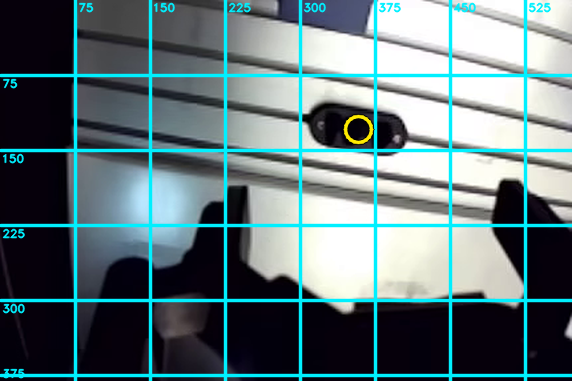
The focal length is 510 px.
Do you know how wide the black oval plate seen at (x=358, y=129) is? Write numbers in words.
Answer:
Forty-four millimetres.
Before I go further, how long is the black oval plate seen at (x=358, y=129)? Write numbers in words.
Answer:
One hundred ten millimetres.
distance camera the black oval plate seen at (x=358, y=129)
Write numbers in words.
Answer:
Five hundred fifteen millimetres.
